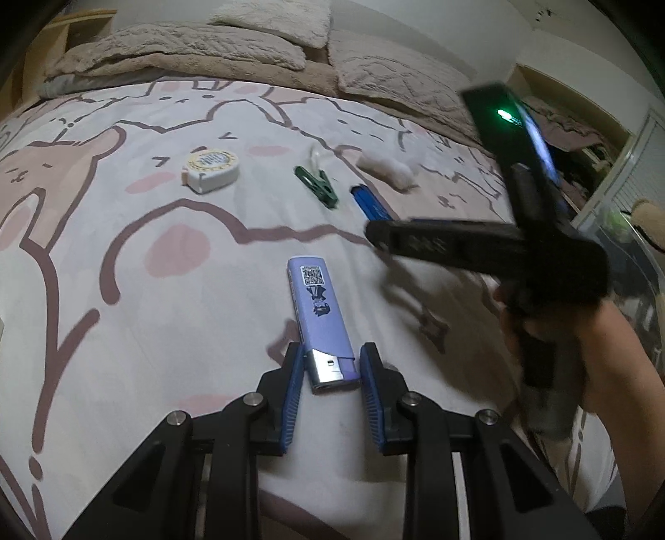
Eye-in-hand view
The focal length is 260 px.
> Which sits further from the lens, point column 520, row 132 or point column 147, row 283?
Point column 147, row 283
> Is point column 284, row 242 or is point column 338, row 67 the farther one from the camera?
Point column 338, row 67
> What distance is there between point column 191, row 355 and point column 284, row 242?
Around 0.094 meters
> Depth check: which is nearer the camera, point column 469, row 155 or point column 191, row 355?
Point column 191, row 355
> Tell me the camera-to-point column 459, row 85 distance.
Around 0.725 meters
